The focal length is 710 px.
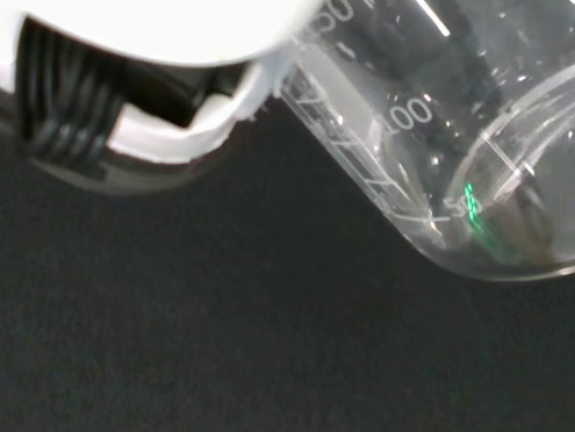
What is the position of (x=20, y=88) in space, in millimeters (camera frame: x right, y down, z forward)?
(-51, -24, 134)

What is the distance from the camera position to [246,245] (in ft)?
0.829

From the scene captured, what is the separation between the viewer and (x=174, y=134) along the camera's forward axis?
0.139 m

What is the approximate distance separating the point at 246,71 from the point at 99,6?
0.031 metres

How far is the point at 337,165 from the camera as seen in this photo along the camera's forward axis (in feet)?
0.839

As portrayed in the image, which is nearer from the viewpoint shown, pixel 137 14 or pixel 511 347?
pixel 137 14

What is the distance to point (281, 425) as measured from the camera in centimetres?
25.4

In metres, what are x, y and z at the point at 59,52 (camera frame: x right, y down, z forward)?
(-0.044, -0.031, 0.135)

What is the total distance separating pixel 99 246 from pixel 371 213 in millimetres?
97

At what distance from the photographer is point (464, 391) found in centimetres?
26.3

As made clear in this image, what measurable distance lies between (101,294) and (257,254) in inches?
2.19

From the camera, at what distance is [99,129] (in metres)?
0.138

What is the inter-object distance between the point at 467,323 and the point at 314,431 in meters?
0.068

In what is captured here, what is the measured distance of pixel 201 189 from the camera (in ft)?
0.821

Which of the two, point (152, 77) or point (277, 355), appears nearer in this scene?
point (152, 77)

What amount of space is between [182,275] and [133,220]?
0.026m

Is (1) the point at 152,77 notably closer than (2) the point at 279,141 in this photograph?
Yes

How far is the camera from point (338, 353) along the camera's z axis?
0.842ft

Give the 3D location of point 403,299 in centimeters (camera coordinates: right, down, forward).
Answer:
(4.2, 3.0, 26.0)

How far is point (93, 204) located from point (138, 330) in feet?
0.152

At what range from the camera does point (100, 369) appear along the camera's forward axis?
0.246 meters
